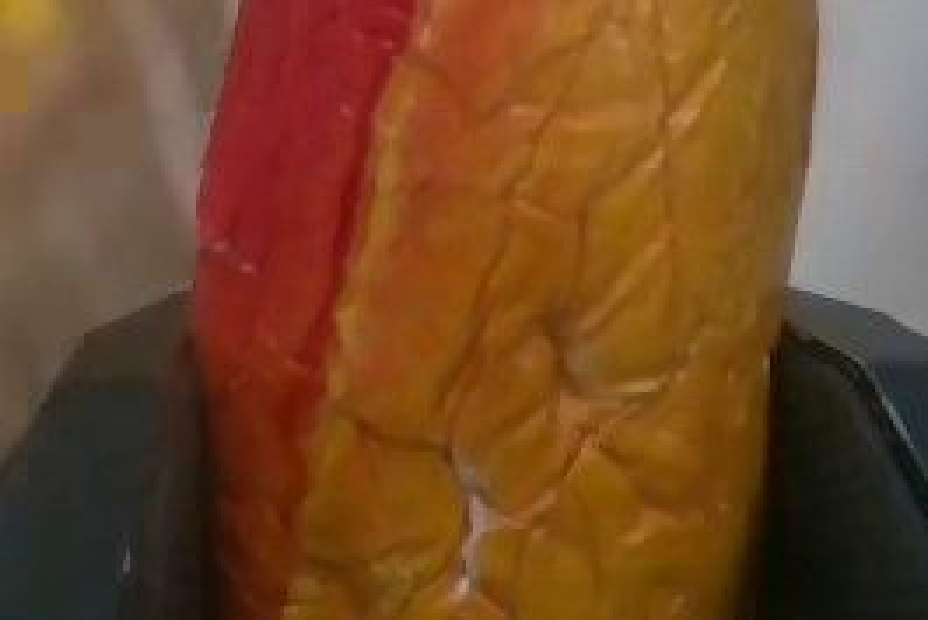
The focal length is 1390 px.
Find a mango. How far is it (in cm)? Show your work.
Pixel: (492, 362)
Endpoints: (201, 363), (765, 432)
Size in pixels = √((765 − 201)² + (432 − 363)²) = 568 px
Physical size ≈ 3.2 cm
Distance from the camera = focal length × physical size / size in pixels = 1390 × 3.2 / 568 = 7.8 cm
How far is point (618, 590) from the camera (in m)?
0.073
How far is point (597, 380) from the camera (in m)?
0.072
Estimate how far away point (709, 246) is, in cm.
7.5
